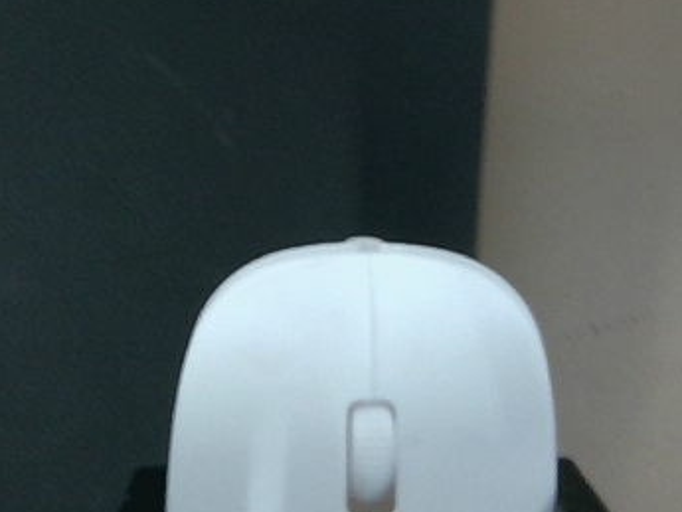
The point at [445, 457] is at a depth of 14 centimetres.
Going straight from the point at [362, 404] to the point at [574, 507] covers 4 centimetres.
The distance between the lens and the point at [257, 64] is 21 centimetres.
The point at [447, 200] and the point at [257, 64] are 6 centimetres apart.
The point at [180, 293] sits 22 centimetres from the camera.
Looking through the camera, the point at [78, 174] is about 21 centimetres away.
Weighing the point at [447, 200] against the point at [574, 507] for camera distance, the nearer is the point at [574, 507].
